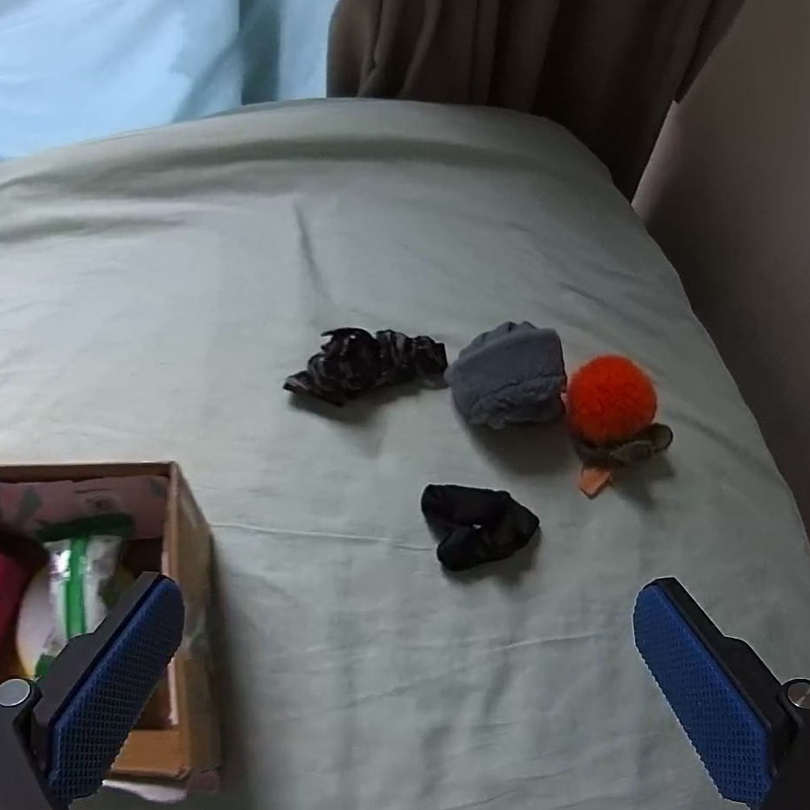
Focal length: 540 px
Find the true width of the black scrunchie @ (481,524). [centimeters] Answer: Best guess: 6.0cm.
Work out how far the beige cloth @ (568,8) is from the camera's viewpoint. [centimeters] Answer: Roughly 58.2cm.
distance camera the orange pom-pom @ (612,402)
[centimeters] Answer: Looks like 36.9cm.
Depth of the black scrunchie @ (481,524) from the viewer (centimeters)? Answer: 34.1cm, roughly.
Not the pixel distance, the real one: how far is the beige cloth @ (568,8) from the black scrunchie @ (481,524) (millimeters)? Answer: It comes to 740mm.
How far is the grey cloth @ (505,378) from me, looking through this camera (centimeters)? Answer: It's roughly 36.2cm from the lens.
